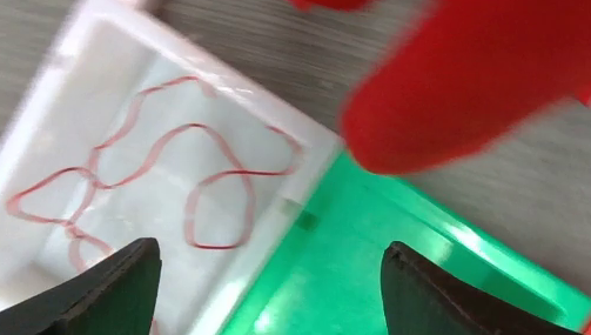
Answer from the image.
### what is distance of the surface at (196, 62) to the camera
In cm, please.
The depth is 20.7 centimeters.

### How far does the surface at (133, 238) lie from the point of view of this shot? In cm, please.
The depth is 28.7 centimeters.

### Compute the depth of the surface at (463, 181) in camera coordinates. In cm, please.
About 28.0 centimeters.

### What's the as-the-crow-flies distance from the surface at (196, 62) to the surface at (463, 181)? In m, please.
Around 0.159 meters, point to point.

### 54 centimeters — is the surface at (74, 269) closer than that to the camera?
yes

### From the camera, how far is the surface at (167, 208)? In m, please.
Approximately 0.285 meters.

